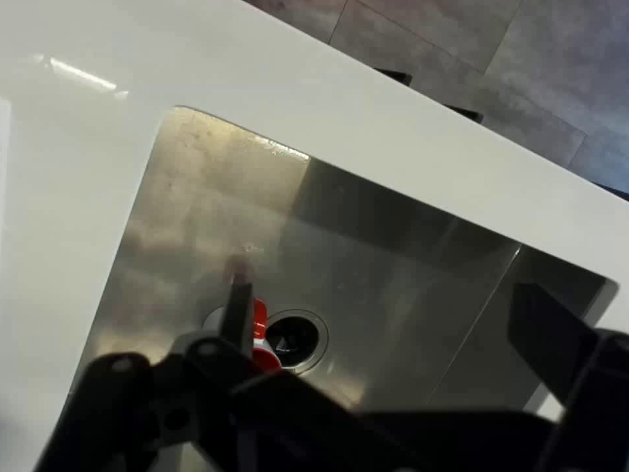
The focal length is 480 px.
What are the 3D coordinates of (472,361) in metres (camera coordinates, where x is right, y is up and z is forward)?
(0.249, -0.198, 0.769)

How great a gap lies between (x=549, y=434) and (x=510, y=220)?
48.4 centimetres

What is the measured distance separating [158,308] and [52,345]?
20.2 cm

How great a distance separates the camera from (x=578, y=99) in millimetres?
1524

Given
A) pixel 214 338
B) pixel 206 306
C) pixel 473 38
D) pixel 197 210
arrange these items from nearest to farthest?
1. pixel 214 338
2. pixel 197 210
3. pixel 206 306
4. pixel 473 38

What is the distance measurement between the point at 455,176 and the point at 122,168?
311mm

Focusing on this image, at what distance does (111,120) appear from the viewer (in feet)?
1.148

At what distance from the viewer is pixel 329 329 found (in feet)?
2.297

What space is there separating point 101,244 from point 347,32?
1.049 metres

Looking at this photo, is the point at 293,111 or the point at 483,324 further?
the point at 483,324

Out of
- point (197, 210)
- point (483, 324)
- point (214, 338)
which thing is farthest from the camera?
point (483, 324)

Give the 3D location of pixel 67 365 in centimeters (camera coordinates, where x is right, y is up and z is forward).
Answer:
(-21.7, -11.4, 41.3)

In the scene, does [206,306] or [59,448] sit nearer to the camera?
[59,448]

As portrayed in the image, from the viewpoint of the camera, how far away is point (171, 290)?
23.55 inches

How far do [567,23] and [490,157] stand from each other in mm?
1196

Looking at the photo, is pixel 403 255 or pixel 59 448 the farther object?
pixel 403 255

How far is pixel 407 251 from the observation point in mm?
686

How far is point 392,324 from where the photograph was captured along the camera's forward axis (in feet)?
2.399

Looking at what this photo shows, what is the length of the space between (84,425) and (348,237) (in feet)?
1.867

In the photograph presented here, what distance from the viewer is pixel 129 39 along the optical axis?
33.4cm

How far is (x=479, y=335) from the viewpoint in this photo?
0.775 meters

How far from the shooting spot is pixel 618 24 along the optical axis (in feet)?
4.793

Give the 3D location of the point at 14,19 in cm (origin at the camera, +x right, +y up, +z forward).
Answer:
(-19.7, 14.2, 30.8)
